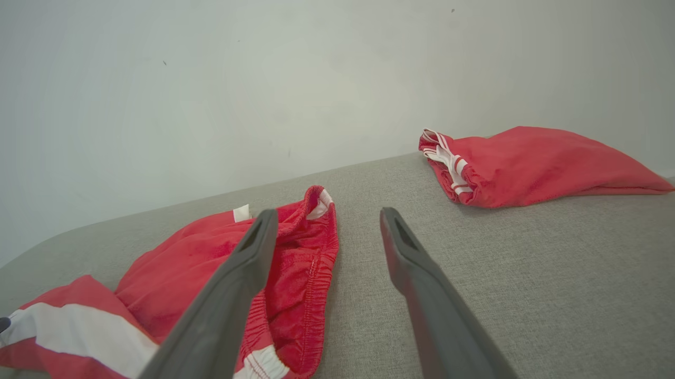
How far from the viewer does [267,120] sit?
1.877 ft

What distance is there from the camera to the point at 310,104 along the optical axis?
0.555m

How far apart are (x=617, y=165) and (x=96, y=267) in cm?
60.9

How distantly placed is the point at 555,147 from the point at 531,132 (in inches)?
2.56

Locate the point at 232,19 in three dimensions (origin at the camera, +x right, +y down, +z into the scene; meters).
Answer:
(-0.202, -0.363, 0.481)

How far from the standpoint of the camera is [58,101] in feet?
1.813

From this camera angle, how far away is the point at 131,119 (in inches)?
22.51

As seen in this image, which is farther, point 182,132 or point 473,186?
point 182,132

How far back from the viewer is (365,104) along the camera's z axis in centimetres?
55.5

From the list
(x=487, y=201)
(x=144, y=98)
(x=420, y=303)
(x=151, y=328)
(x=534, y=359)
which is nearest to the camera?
(x=420, y=303)

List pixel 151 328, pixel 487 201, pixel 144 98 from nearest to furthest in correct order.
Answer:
pixel 151 328 → pixel 487 201 → pixel 144 98

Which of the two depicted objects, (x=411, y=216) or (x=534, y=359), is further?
(x=411, y=216)

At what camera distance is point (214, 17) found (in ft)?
1.570

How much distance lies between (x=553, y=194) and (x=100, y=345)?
0.396 m

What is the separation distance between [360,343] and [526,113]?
63.4 centimetres

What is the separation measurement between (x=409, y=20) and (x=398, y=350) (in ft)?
1.844

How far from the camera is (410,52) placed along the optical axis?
1.670 feet

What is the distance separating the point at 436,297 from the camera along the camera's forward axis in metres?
0.070

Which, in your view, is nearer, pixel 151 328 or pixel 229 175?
pixel 151 328

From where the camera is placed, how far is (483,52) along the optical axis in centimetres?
50.7

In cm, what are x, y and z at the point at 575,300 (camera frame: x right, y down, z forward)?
(15.9, 6.1, 16.7)

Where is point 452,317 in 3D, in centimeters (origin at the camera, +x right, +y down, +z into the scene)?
(2.8, 2.7, 6.4)

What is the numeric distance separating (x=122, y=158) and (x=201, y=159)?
200mm
